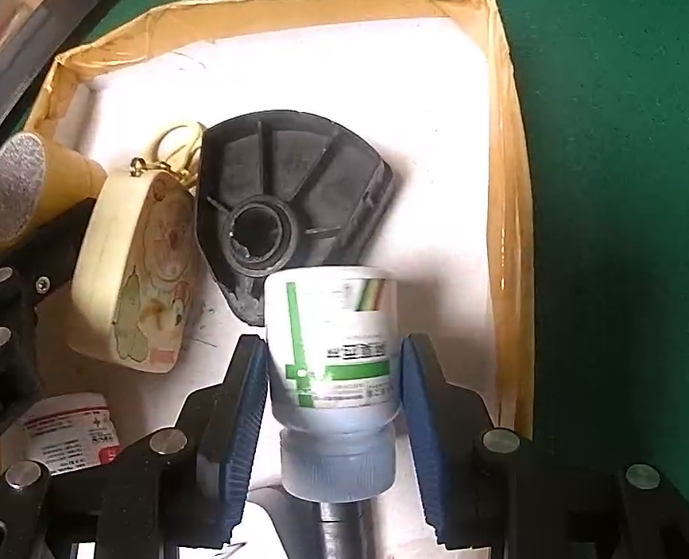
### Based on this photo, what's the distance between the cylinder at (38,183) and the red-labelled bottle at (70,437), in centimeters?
Looks like 8.3 centimeters.

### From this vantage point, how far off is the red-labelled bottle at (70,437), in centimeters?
About 13.5 centimeters.

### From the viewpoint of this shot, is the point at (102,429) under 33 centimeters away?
yes

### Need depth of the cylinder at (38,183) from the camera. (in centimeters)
The camera is 12.7 centimeters from the cylinder at (38,183).

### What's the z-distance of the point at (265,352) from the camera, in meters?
0.116 meters from the camera.

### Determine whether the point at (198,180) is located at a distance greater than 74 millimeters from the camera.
yes

